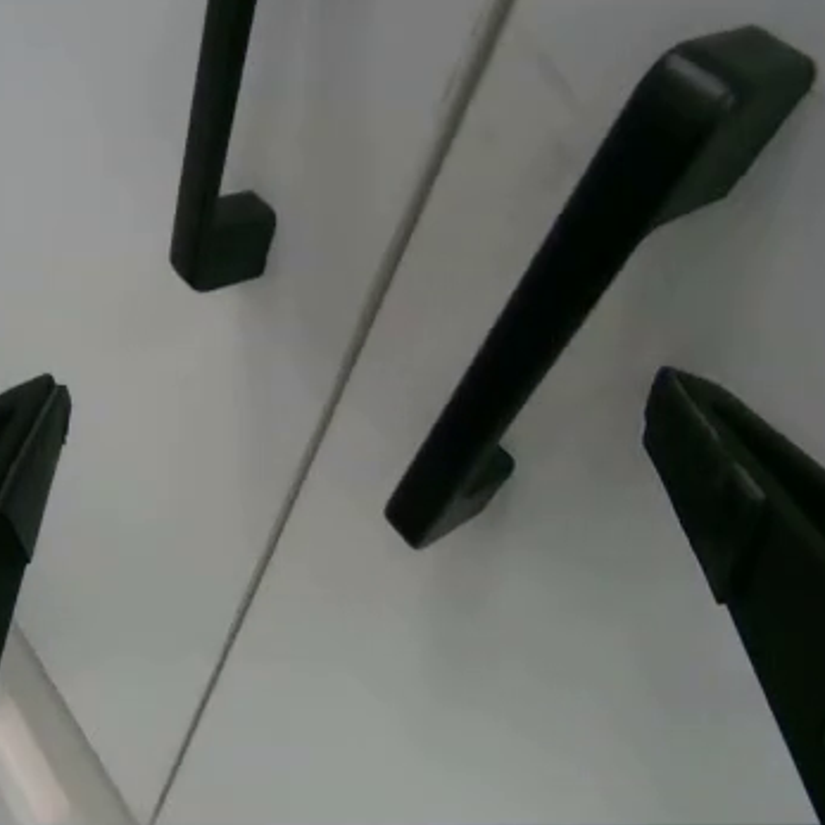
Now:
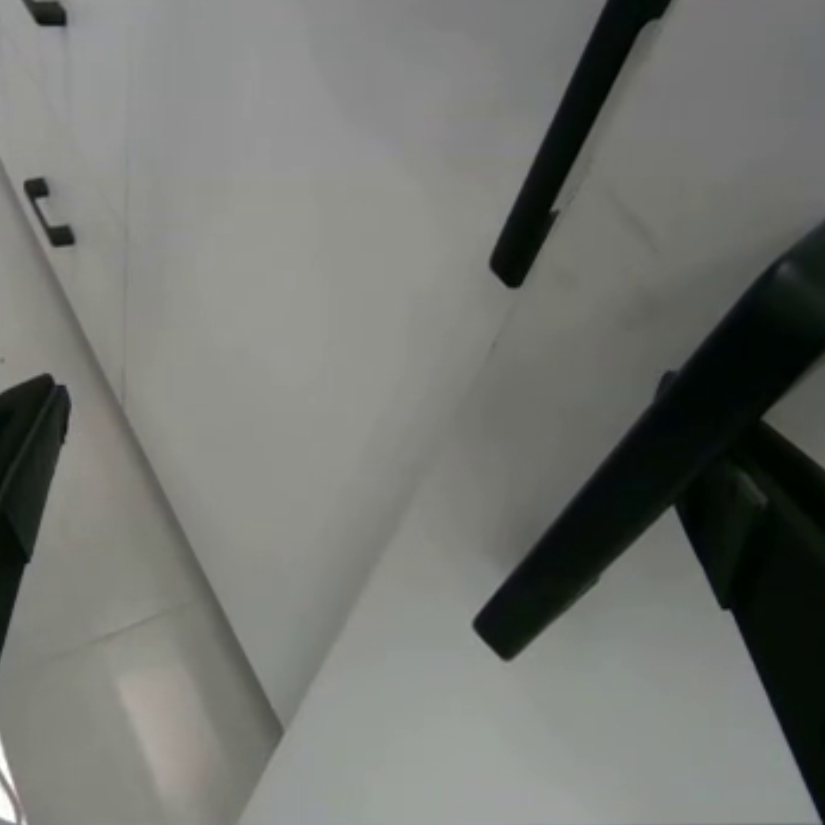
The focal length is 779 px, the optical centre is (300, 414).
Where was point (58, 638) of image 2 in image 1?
out of view
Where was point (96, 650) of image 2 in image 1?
out of view
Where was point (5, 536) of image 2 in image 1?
on the gripper
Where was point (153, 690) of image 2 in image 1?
out of view
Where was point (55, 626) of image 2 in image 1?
out of view
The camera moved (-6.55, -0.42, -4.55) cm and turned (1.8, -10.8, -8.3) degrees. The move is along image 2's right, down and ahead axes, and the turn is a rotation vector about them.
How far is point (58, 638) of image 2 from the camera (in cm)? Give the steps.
Same point in image 1: out of view, so can't triangulate
Depth ≈ 71.5 cm
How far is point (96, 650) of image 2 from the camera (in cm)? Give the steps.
Same point in image 1: out of view, so can't triangulate
Depth ≈ 72.4 cm
